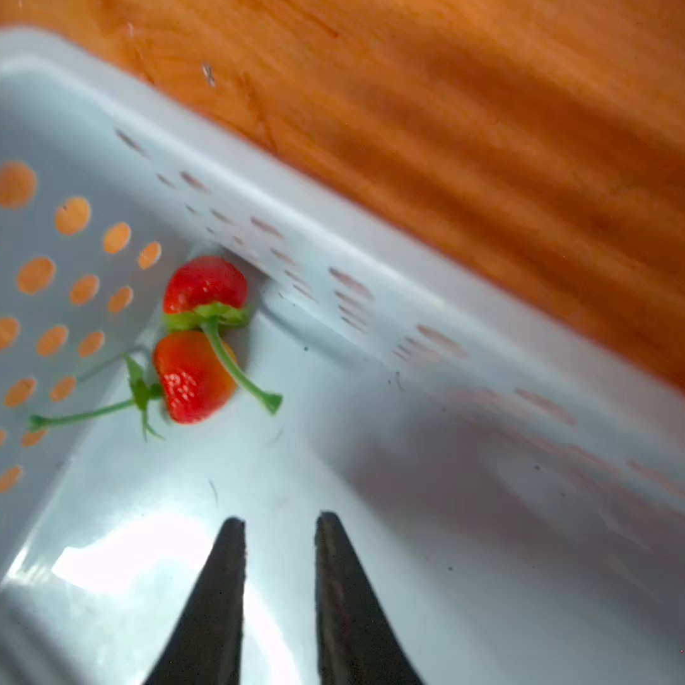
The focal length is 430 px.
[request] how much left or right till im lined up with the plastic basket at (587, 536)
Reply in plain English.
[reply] 7.8 cm right, approximately.
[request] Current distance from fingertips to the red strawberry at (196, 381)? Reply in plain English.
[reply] Around 4.8 cm to the red strawberry at (196, 381).
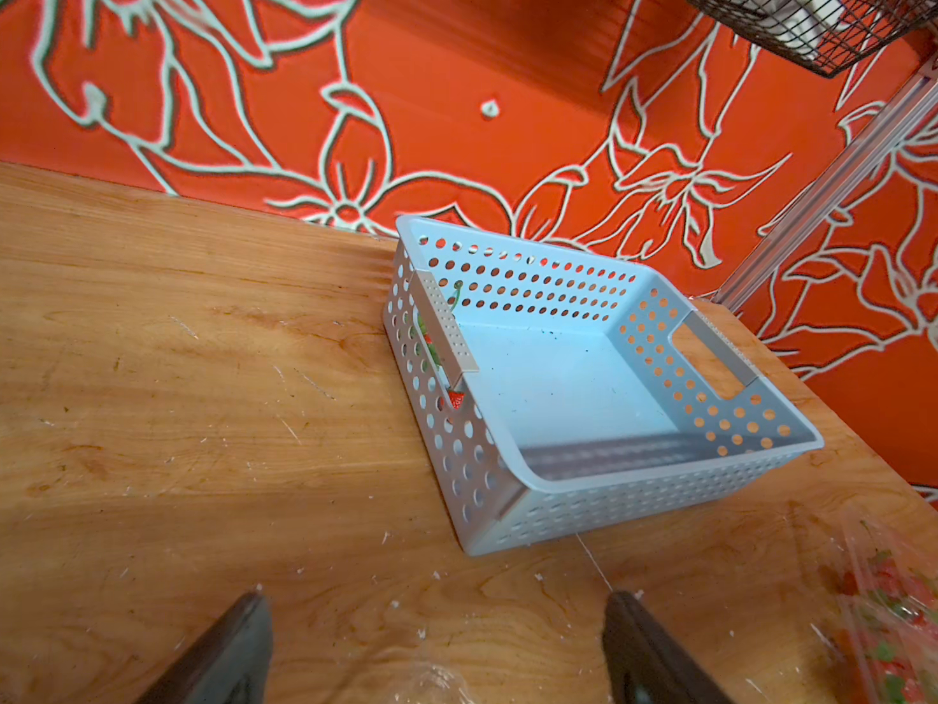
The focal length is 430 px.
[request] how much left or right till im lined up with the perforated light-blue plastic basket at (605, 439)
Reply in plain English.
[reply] 13.8 cm right, approximately.
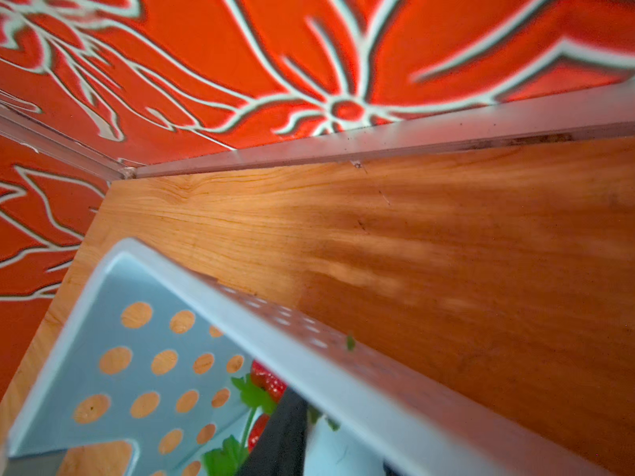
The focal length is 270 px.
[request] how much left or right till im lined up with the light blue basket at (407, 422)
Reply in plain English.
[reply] 1.0 cm right, approximately.
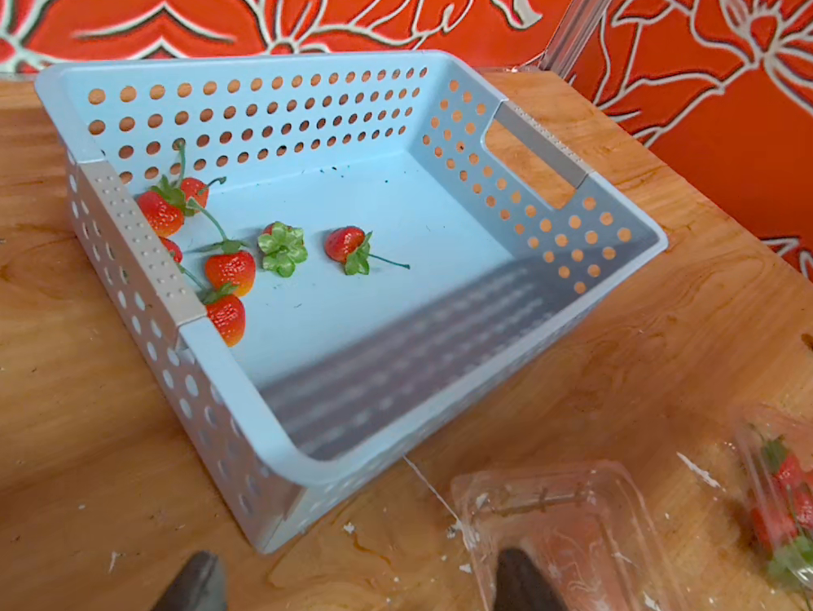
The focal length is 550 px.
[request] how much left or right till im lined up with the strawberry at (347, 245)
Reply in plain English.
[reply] 0.7 cm left, approximately.
